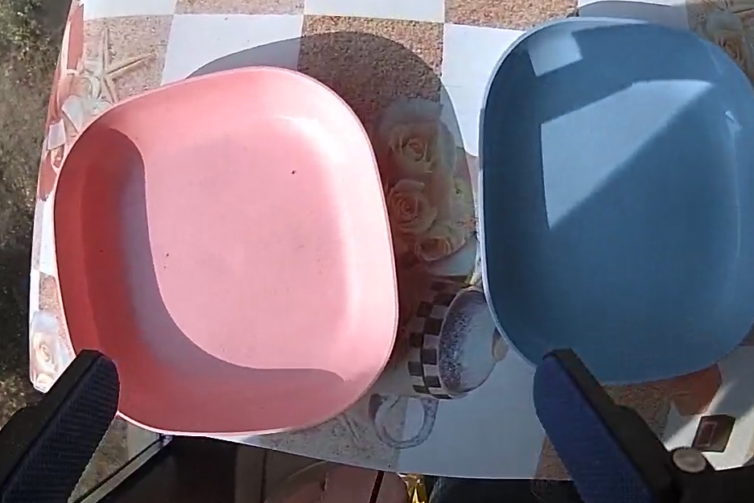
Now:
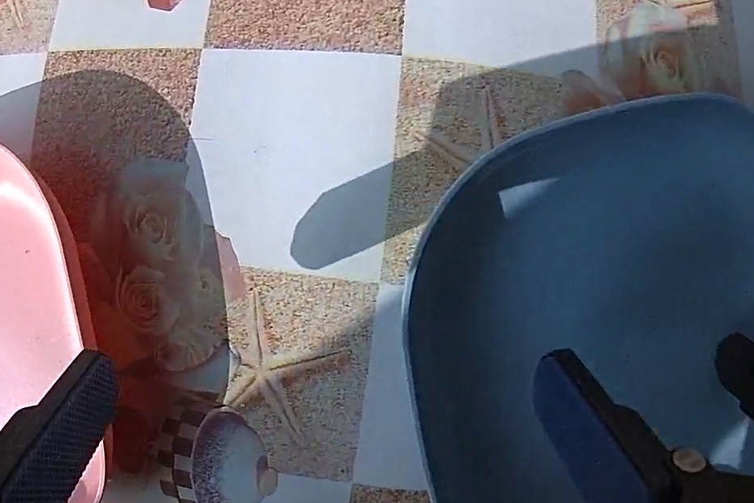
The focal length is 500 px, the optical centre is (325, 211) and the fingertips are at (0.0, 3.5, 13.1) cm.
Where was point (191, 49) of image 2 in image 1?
[435, 23]
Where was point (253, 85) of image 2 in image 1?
[486, 51]
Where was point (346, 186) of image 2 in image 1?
[557, 121]
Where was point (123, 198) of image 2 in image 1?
[388, 127]
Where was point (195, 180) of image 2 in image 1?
[448, 115]
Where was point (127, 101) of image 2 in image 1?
[386, 56]
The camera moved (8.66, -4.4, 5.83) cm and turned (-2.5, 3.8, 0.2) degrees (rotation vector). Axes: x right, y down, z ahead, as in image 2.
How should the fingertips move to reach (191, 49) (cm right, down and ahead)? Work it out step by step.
Match in image 1: (435, 23)
Lens distortion: too large to triangulate
Depth by eye: about 16.8 cm
Right of the camera: about -4.8 cm
Down from the camera: about -5.8 cm
From the fingertips = (right, down, depth) - fingertips = (-4.8, -5.8, 16.8) - (0.0, 3.5, 13.1) = (-4.8, -9.3, 3.7) cm
Is that point where the fingertips would close? no
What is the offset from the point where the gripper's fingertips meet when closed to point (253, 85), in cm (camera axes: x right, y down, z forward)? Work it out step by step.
Match in image 1: (486, 51)
Lens distortion: too large to triangulate
Depth by eye: about 16.5 cm
Right of the camera = (x - centre x) * depth / focal length = (253 - 325) * 16.5 / 500 = -2.4 cm
Down from the camera = (y - centre y) * depth / focal length = (85 - 211) * 16.5 / 500 = -4.2 cm
From the fingertips = (right, down, depth) - fingertips = (-2.4, -4.2, 16.5) - (0.0, 3.5, 13.1) = (-2.4, -7.7, 3.4) cm
Is that point where the fingertips would close? no
